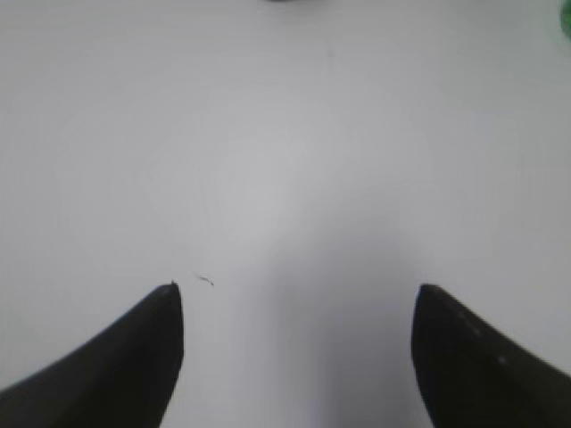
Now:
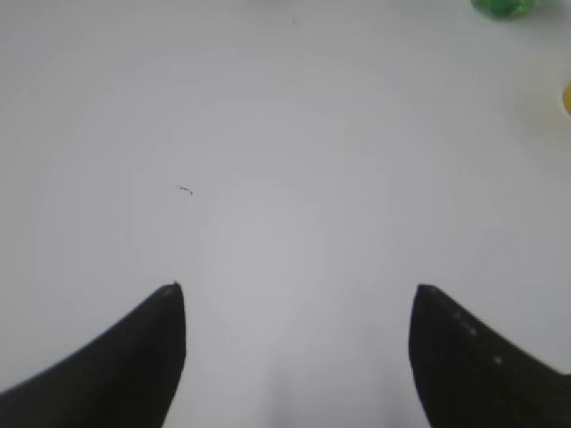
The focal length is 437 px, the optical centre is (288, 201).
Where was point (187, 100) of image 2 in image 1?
[184, 143]
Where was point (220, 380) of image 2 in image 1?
out of view
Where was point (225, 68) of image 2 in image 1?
[228, 94]
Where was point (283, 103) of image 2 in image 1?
[301, 152]
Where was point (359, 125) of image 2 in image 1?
[394, 189]
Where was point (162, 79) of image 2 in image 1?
[151, 111]
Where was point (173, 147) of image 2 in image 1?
[173, 212]
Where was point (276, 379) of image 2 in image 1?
out of view
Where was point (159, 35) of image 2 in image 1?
[140, 38]
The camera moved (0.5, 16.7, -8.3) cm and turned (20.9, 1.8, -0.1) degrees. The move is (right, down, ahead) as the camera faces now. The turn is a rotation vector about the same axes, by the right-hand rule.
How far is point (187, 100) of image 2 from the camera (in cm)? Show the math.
Match in image 1: (184, 143)
Lens distortion: small
Corrected for the turn = (184, 143) rotated by (-20.9, -1.8, 0.1) degrees = (167, 305)
Parallax in y = 305 - 100 = 205 px
Pixels from centre = 305 - 201 = 104 px
Depth = (focal length · move down - pixels from centre · move ahead) / parallax = (437 · 16.7 - 104 · (-8.3)) / 205 = (7297.9 - (-863.2)) / 205 = 8161.1 / 205 = 39.8 cm
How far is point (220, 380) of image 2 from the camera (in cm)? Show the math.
Match in image 1: out of view, so can't triangulate
Estimated depth ≈ 28.9 cm
